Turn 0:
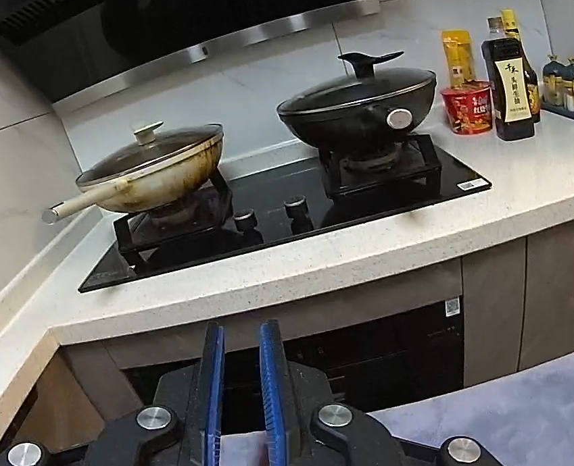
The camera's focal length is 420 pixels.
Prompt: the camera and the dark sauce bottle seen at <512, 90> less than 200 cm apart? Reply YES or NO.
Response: YES

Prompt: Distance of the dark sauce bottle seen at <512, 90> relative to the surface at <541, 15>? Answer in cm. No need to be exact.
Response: 48 cm

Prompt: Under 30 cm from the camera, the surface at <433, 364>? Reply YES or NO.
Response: NO

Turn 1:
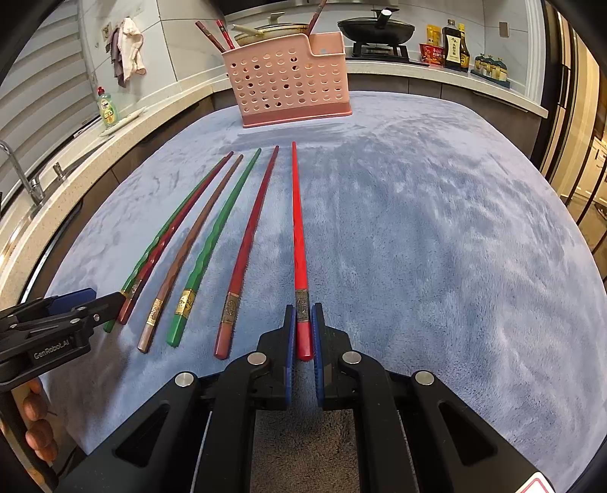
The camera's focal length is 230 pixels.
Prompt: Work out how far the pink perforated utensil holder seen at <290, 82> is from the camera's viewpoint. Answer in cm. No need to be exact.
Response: 28 cm

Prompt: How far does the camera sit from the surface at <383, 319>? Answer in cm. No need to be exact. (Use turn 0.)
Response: 63 cm

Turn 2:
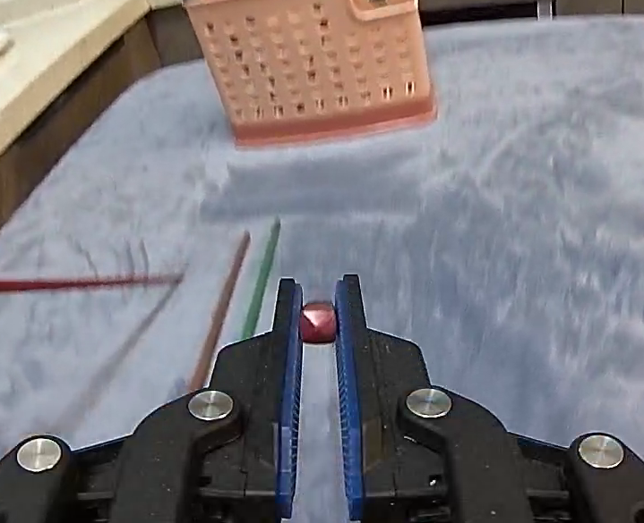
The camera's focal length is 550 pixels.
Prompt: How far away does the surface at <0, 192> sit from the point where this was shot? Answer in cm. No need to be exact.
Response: 56 cm

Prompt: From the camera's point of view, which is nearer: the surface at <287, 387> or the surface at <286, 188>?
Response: the surface at <287, 387>

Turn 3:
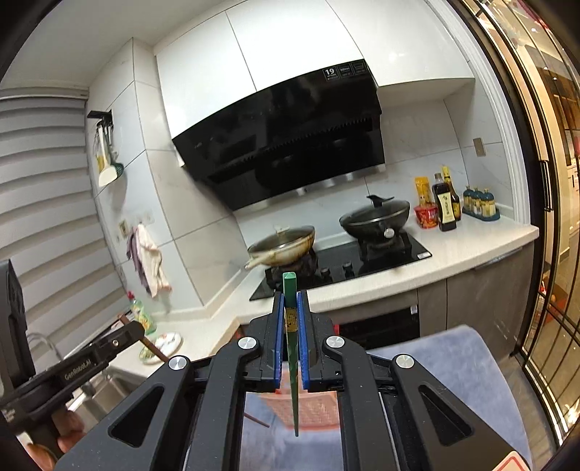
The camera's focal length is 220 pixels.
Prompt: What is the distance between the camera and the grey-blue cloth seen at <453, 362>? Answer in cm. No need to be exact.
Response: 34 cm

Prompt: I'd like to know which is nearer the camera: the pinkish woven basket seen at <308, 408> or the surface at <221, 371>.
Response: the surface at <221, 371>

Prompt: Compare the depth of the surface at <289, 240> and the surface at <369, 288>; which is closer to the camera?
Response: the surface at <369, 288>

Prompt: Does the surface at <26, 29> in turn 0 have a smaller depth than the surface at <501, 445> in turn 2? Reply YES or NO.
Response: NO

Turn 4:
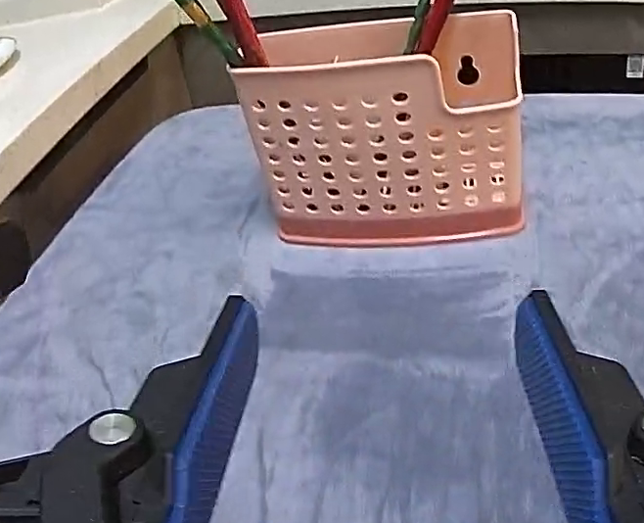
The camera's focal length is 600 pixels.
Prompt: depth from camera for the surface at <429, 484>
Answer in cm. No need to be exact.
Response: 29 cm

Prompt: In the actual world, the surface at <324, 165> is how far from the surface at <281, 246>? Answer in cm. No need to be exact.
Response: 8 cm

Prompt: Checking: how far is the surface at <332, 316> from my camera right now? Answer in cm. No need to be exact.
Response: 40 cm

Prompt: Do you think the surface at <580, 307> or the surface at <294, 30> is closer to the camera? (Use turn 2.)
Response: the surface at <580, 307>

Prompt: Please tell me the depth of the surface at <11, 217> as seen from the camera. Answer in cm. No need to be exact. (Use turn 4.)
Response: 55 cm

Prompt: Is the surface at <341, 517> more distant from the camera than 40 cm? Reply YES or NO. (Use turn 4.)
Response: NO

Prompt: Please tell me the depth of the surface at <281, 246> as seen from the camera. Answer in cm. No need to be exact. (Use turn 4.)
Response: 46 cm

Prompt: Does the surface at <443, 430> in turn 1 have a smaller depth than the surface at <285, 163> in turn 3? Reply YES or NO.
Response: YES

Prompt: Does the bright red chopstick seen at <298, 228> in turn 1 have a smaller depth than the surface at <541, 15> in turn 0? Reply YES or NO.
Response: YES

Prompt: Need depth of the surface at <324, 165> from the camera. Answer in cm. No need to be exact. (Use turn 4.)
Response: 40 cm

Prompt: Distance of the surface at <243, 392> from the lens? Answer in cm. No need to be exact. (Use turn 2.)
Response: 8 cm

